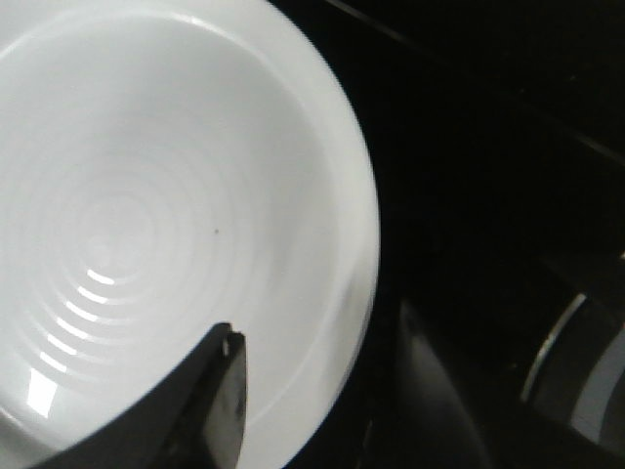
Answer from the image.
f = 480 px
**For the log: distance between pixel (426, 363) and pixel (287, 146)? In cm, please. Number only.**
8.3

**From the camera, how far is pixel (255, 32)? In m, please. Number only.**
0.152

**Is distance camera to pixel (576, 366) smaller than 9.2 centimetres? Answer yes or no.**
no

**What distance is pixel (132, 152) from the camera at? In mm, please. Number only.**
166

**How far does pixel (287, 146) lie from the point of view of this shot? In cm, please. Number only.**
15.6

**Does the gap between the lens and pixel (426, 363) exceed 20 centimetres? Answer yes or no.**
no

